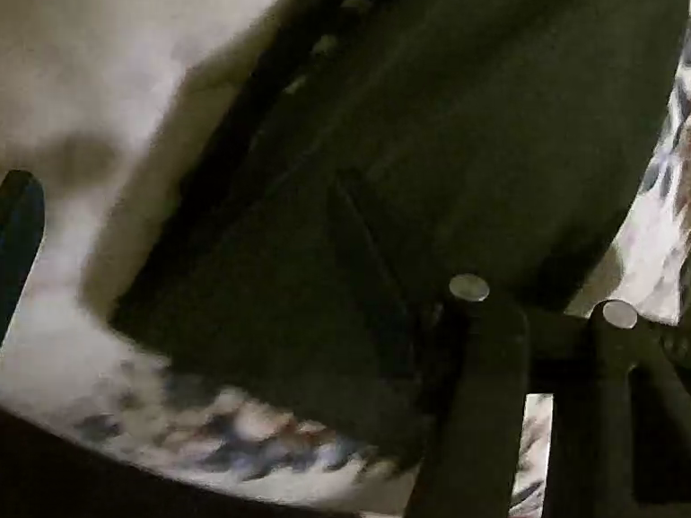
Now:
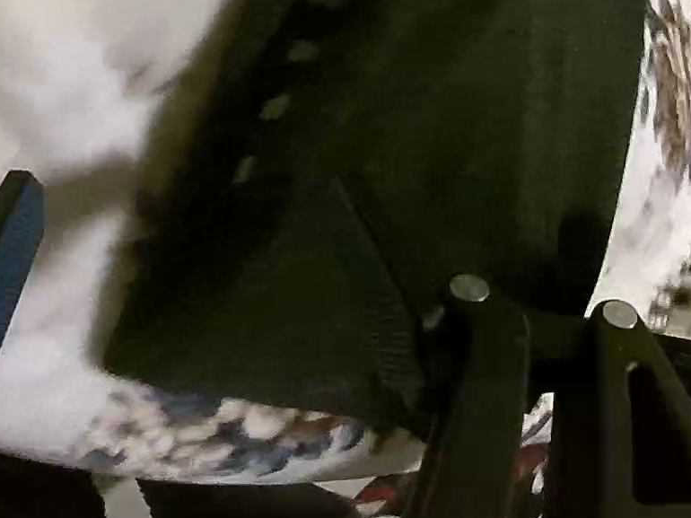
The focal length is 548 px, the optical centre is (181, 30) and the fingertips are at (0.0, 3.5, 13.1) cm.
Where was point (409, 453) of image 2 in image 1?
[391, 490]
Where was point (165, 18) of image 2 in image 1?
[225, 22]
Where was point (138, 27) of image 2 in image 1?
[202, 27]
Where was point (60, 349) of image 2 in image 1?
[75, 310]
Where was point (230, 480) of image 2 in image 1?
[212, 480]
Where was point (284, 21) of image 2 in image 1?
[311, 17]
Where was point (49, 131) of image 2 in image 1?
[112, 107]
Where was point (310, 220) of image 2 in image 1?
[311, 212]
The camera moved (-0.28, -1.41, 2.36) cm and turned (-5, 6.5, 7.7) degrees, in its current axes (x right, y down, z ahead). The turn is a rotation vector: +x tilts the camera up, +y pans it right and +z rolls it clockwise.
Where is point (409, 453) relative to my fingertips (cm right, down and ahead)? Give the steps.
In image 1: (391, 490)
Lens distortion: significant, but it mostly cancels in the depth
With the camera's turn undone = (391, 490) rotated by (5, -6.5, -7.7) degrees = (362, 374)
Parallax in y = 374 − 453 = -79 px
Pixels from centre = 374 − 30 = 344 px
Depth = (focal length × move down − pixels from centre × move ahead) / parallax = (548 × (-1.41) − 344 × 2.36) / (-79) = (-772.68 − 811.84) / (-79) = -1584.52 / (-79) = 20.1 cm
Right of the camera ≈ 11.8 cm
Down from the camera ≈ 21.8 cm
From the fingertips = (right, down, depth) − fingertips = (11.8, 21.8, 20.1) − (0.0, 3.5, 13.1) = (11.8, 18.3, 7.0) cm
Would the fingertips close on that exact spot? no
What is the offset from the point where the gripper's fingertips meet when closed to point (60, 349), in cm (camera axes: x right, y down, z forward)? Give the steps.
In image 1: (75, 310)
Lens distortion: too large to triangulate
Estimated depth ≈ 14.7 cm
Right of the camera ≈ -3.8 cm
Down from the camera ≈ 10.0 cm
From the fingertips = (right, down, depth) − fingertips = (-3.8, 10.0, 14.7) − (0.0, 3.5, 13.1) = (-3.8, 6.5, 1.6) cm
Would the fingertips close on that exact spot? no
